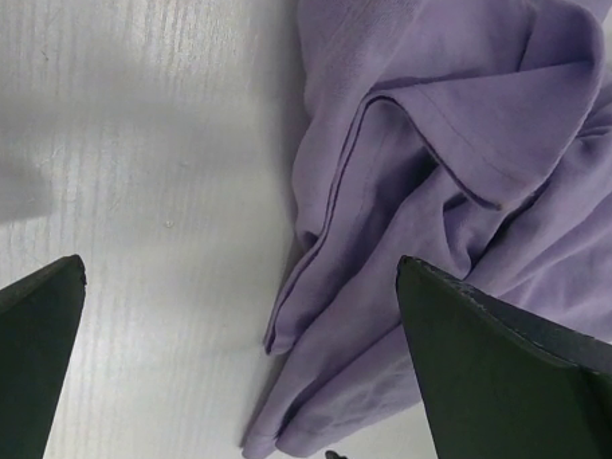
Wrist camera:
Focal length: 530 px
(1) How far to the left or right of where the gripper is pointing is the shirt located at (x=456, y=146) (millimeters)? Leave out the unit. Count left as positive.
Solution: -75
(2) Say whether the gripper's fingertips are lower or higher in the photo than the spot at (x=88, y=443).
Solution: higher
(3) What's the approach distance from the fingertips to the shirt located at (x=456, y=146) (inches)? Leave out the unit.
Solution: 1.9
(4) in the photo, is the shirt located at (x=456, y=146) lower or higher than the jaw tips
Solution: higher
